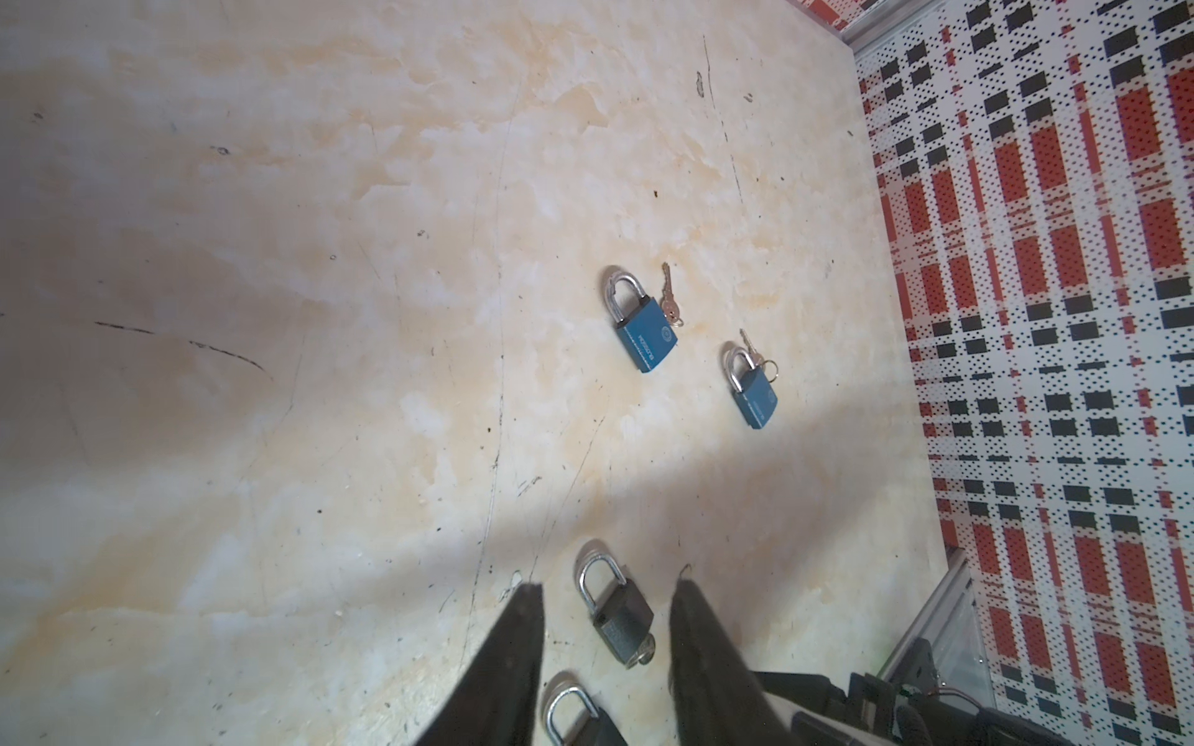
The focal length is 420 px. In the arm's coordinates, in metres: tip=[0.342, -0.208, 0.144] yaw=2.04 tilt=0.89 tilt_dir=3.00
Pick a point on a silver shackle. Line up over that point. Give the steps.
Silver shackle: at (619, 275)
Going straight down, the gripper lands at: (438, 538)
Error right in the image ≈ 0.100 m
Error up in the image ≈ 0.147 m
Image right, in the arm's axes = (cos(yaw), sin(yaw)) = (cos(2.04), sin(2.04)) = (-0.452, 0.892)
Image up, in the arm's axes = (-sin(yaw), cos(yaw)) = (-0.892, -0.452)
Move = error right × image right + error up × image up = 0.100 × (-0.452, 0.892) + 0.147 × (-0.892, -0.452) = (-0.176, 0.023) m
Goal = tip + move = (0.342, -0.208) + (-0.176, 0.023) = (0.166, -0.185) m
Length of the move = √((-0.176)² + 0.023²) = 0.177 m
Lined up to begin with (within 0.02 m)? 0.177 ≥ 0.02, so no
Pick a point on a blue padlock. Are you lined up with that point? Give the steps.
Blue padlock: at (644, 330)
Going straight down, the gripper lands at: (438, 538)
Error right in the image ≈ 0.117 m
Error up in the image ≈ 0.113 m
Image right, in the arm's axes = (cos(yaw), sin(yaw)) = (cos(2.04), sin(2.04)) = (-0.452, 0.892)
Image up, in the arm's axes = (-sin(yaw), cos(yaw)) = (-0.892, -0.452)
Move = error right × image right + error up × image up = 0.117 × (-0.452, 0.892) + 0.113 × (-0.892, -0.452) = (-0.154, 0.053) m
Goal = tip + move = (0.342, -0.208) + (-0.154, 0.053) = (0.188, -0.155) m
Length of the move = √((-0.154)² + 0.053²) = 0.163 m
Lined up (within 0.02 m)? 0.163 ≥ 0.02, so no
